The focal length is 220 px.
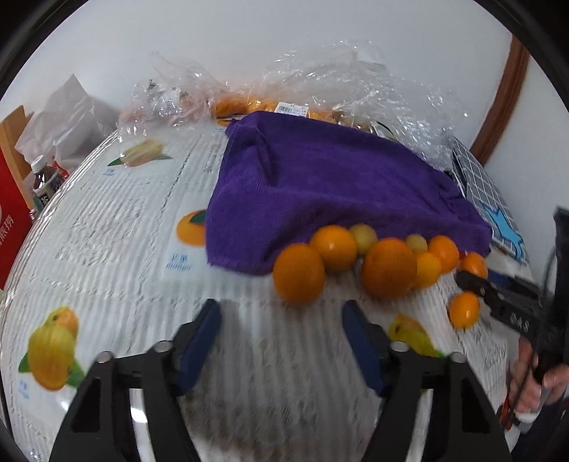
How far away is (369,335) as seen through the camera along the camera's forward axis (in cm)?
8.4

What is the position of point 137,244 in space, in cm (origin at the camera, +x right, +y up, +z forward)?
(-10.7, 0.1, 13.8)

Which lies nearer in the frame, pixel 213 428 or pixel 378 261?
pixel 213 428

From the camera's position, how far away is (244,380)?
3.84 inches

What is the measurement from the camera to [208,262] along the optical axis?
0.422ft

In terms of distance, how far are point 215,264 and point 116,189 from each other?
15.1 centimetres

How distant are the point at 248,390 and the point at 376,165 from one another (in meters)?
0.325

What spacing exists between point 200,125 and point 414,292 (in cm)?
34.5

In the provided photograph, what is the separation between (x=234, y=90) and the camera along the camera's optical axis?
353 millimetres

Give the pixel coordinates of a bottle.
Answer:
(42,181)

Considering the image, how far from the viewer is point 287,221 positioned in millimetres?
142

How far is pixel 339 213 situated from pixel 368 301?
6.8cm

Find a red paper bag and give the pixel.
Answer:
[11, 220]

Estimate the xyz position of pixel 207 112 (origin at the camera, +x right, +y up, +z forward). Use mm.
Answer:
(-115, 211, 284)

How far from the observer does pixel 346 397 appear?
9.7cm

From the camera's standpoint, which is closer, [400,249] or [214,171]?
[400,249]

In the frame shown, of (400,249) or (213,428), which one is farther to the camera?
(400,249)

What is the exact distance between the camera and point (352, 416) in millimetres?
90

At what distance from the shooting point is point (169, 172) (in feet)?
0.655
